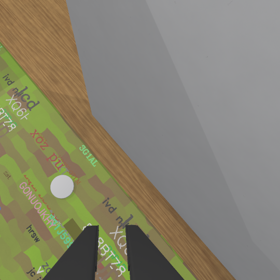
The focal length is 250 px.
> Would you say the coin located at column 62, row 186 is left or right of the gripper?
Left
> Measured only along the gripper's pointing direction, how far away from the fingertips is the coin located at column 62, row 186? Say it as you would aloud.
One hundred two millimetres
